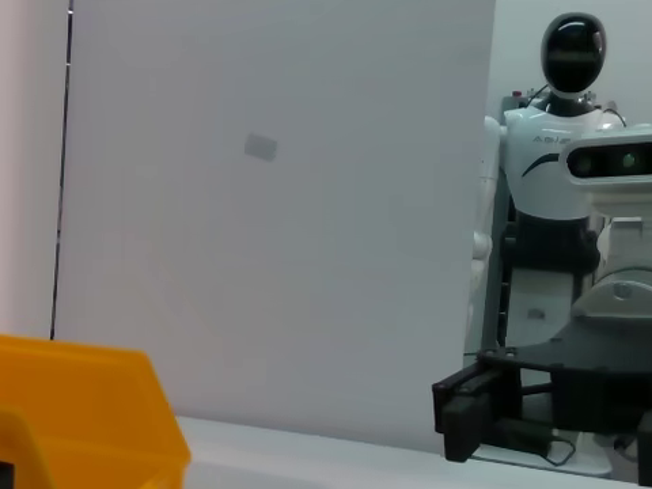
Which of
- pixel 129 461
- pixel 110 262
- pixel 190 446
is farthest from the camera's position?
pixel 110 262

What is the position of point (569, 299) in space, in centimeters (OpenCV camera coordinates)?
(69.5, 15.7, 240.1)

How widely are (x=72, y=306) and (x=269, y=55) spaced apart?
0.312 meters

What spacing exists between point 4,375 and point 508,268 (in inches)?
79.64

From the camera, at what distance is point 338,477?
66.6 centimetres

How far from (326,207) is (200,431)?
235 mm

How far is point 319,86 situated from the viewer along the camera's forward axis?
76.2 centimetres

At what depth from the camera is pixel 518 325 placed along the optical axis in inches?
96.13

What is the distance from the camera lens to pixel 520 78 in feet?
8.401

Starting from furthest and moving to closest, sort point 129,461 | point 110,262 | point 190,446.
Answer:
point 110,262 > point 190,446 > point 129,461

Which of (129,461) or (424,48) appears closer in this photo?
(129,461)

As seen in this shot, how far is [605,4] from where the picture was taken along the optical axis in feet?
8.223

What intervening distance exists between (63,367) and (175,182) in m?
0.312

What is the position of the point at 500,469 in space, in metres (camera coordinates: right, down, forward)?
(0.149, 0.192, 0.719)

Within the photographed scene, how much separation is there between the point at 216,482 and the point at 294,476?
64 mm

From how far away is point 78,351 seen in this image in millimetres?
510

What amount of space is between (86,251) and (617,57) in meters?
2.108

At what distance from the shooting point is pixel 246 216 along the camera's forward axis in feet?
2.559

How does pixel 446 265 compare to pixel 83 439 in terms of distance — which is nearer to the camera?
pixel 83 439

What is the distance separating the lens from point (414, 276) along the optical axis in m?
0.756

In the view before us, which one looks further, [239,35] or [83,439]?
[239,35]

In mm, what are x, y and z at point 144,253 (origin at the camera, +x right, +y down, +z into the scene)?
(-176, 9, 798)

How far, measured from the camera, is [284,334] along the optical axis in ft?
2.555
